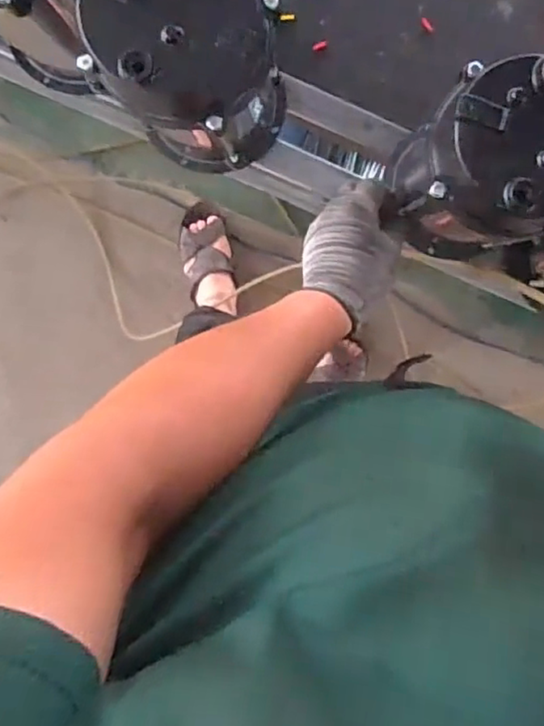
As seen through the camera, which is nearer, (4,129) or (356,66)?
(356,66)

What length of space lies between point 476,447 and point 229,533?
13.9 cm

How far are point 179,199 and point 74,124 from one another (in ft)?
0.89

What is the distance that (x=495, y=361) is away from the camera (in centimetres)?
151.0

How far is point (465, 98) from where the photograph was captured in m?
0.36

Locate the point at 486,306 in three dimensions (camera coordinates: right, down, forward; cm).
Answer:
(52.4, -14.3, 146.6)

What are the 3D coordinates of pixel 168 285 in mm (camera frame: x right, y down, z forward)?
(-215, -178, 1361)

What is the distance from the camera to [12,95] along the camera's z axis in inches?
52.97

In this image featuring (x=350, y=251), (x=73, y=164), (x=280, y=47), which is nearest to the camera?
(x=350, y=251)

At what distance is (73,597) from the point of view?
0.30m

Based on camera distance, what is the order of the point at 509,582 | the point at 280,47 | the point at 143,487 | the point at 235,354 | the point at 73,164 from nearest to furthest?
the point at 509,582, the point at 143,487, the point at 235,354, the point at 280,47, the point at 73,164

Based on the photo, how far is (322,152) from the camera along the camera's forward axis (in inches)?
24.87

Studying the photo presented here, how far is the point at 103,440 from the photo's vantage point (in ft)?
1.08

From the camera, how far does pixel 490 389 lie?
60.26 inches

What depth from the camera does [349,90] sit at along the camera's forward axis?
2.012 ft

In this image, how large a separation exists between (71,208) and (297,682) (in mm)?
1259

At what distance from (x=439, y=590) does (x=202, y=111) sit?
1.058 ft

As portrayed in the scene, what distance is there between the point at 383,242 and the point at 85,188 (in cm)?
96.1

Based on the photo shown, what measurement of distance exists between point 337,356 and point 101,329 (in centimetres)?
51.8

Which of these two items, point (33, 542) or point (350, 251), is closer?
point (33, 542)

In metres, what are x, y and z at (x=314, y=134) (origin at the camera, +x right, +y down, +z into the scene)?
(0.044, -0.243, 0.623)

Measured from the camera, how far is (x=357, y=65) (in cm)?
60.6
